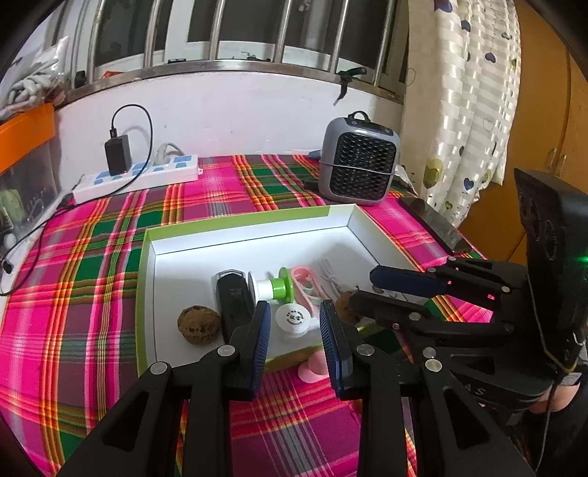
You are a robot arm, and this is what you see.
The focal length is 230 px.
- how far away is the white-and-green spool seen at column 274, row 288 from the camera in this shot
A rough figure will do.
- 17 centimetres
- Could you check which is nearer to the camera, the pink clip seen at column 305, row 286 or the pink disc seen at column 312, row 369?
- the pink disc
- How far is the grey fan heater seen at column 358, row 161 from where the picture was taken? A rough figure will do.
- 30 centimetres
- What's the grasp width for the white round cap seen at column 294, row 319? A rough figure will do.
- 3 centimetres
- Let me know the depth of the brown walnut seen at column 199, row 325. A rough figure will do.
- 14 centimetres
